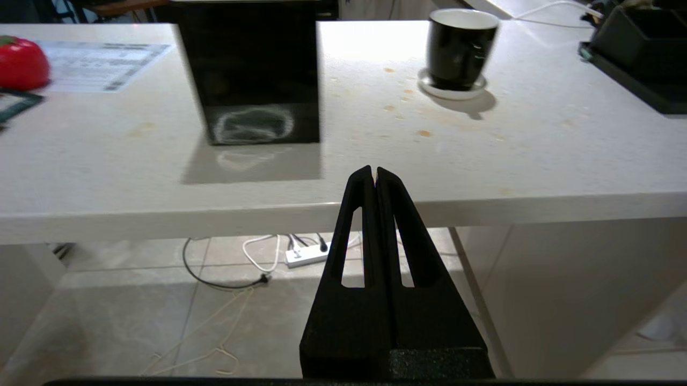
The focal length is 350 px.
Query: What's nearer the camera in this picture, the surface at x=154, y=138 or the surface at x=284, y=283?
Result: The surface at x=154, y=138
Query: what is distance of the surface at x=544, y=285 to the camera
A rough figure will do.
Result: 33 inches
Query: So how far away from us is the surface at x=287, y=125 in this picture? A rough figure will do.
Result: 16 inches
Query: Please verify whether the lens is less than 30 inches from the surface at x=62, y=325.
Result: No
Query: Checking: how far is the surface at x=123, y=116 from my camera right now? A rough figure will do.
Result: 19 inches
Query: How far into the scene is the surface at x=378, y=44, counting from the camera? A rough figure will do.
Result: 28 inches
